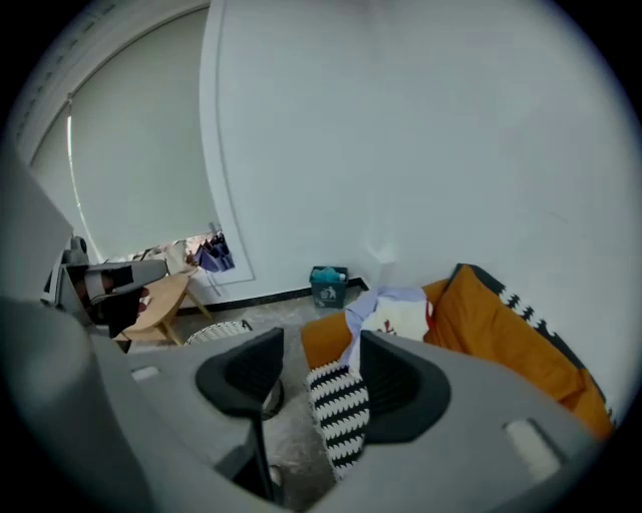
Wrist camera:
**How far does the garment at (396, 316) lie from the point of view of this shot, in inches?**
16.7 in

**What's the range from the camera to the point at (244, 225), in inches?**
34.2 in

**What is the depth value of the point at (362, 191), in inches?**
37.1 in

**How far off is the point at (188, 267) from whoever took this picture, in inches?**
36.0 in

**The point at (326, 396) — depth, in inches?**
15.0 in

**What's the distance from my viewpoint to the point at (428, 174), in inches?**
23.1 in

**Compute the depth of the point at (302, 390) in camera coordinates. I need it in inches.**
26.8 in

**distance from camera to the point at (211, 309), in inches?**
42.4 in

